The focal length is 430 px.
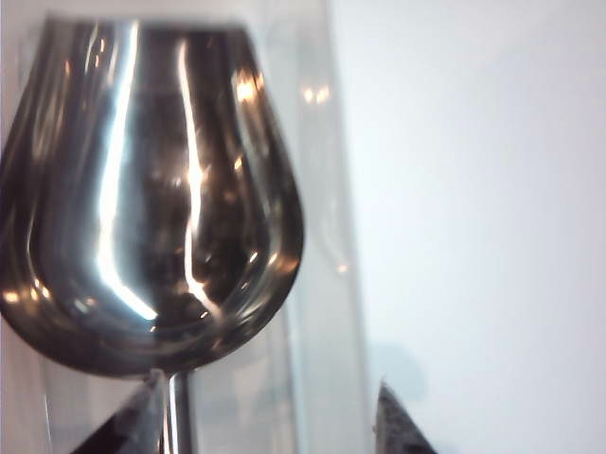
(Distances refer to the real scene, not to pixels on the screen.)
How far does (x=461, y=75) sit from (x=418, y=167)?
59 mm

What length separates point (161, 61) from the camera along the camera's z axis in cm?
19.8

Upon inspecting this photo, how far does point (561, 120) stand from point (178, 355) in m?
0.249

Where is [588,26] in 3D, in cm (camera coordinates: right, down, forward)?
(17.1, -12.2, 26.2)

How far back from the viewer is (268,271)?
0.621 feet

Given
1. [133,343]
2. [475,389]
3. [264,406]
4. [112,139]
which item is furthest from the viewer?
[475,389]

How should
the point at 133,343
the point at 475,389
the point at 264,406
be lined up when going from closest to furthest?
the point at 133,343
the point at 264,406
the point at 475,389

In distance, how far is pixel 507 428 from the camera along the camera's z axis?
0.815ft

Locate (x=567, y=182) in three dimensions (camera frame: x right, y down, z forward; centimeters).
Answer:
(15.5, -2.6, 25.9)

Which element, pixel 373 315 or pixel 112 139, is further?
pixel 373 315

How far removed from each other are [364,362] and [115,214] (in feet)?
0.480

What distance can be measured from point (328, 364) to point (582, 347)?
0.513 ft

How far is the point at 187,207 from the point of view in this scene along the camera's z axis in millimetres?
193

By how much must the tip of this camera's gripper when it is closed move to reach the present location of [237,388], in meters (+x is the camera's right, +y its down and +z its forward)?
(-0.028, 0.046, 0.126)

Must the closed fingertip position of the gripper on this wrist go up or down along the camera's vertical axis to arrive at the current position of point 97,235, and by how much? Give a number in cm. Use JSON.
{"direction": "up", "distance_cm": 3.3}

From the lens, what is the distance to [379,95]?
238 millimetres

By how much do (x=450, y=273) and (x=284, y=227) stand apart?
0.351ft

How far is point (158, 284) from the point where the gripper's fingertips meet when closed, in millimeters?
104

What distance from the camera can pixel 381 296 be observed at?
0.237 m

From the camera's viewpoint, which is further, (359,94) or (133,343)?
(359,94)

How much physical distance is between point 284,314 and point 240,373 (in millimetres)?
37

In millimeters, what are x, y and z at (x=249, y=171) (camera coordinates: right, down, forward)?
(-27, -25, 199)

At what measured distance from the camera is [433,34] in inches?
9.59

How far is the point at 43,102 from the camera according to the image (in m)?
0.185

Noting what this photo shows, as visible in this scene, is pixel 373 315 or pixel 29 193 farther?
pixel 373 315

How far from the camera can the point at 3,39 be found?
20.4 cm

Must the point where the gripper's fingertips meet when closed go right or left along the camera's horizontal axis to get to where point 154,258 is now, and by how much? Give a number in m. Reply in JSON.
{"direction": "left", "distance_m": 0.057}
